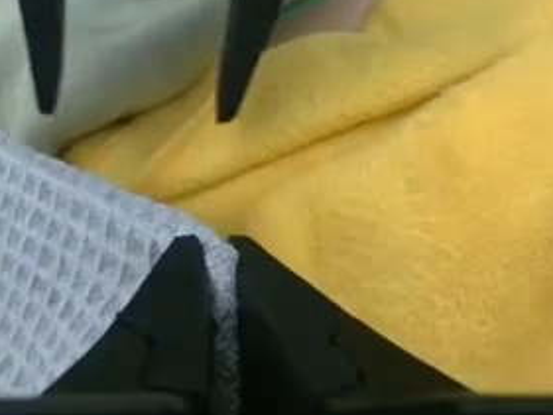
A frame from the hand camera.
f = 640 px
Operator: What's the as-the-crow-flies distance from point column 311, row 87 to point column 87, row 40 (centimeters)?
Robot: 8.5 centimeters
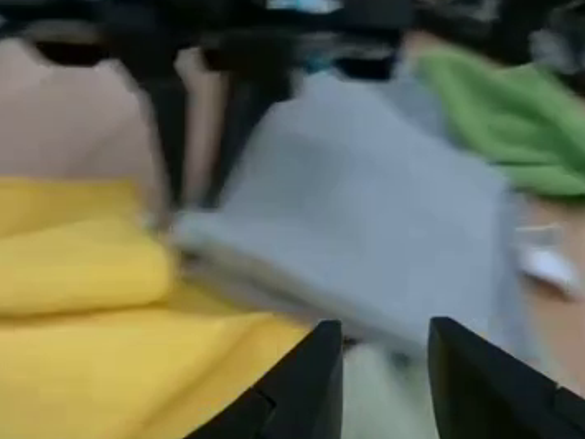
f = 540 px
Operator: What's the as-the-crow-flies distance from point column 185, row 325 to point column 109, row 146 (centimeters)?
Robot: 15.3 centimeters
